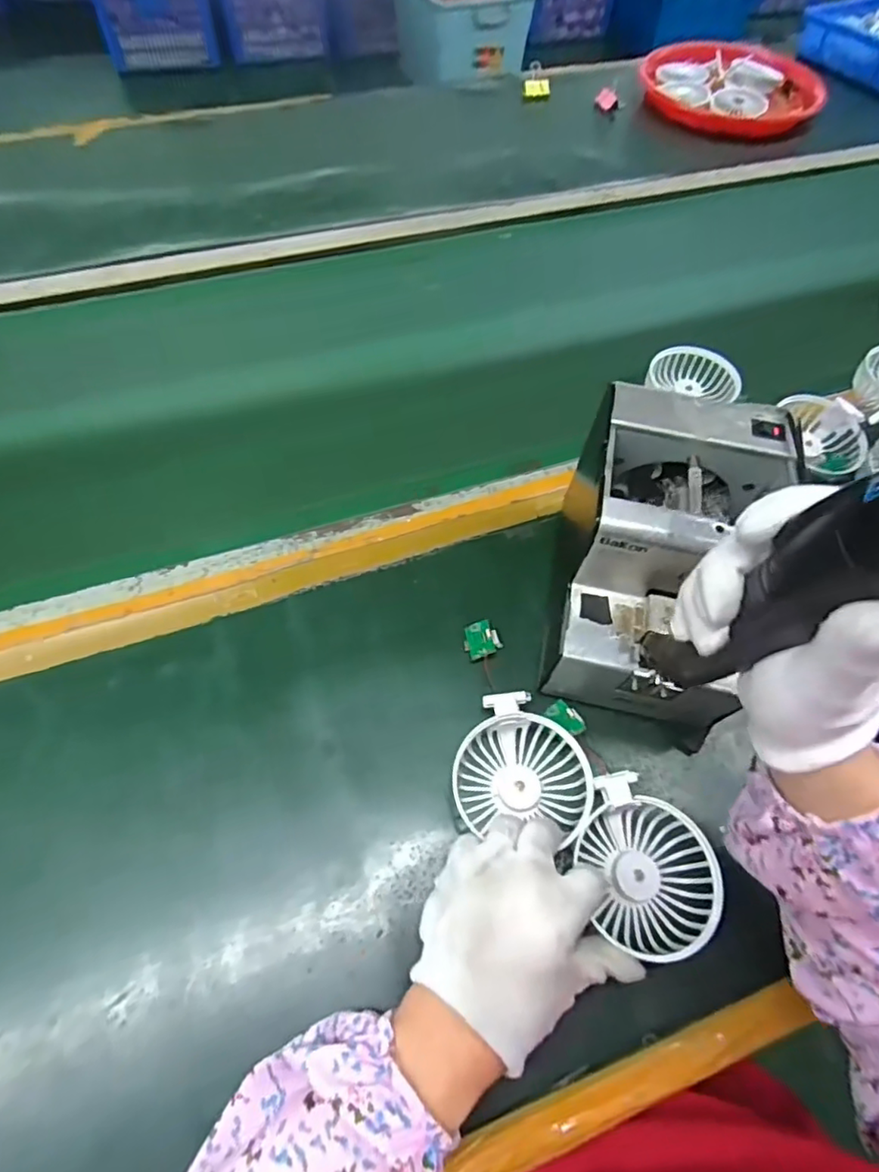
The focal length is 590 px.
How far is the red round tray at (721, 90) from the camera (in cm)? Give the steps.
Edge pixels: (641, 87), (826, 95)
Actual size ≈ 28.1 cm
Apparent size = sqrt((826 - 641)^2 + (95 - 87)^2) = 185 px
Distance from the camera = focal length * actual size / apparent size = 590 * 28.1 / 185 = 89.6 cm
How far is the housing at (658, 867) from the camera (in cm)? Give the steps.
Edge pixels: (636, 773), (637, 959)
Actual size ≈ 11.7 cm
Apparent size = sqrt((637 - 636)^2 + (959 - 773)^2) = 186 px
Distance from the camera = focal length * actual size / apparent size = 590 * 11.7 / 186 = 37.1 cm
